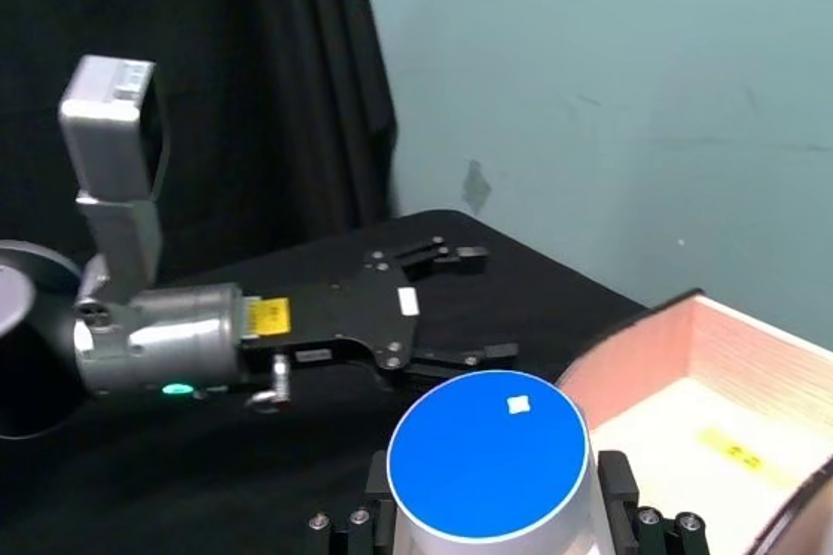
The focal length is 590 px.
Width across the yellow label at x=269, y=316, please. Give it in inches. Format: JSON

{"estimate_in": 0.8}

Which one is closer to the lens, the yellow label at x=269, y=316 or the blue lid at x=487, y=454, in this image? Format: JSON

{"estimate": "blue lid"}

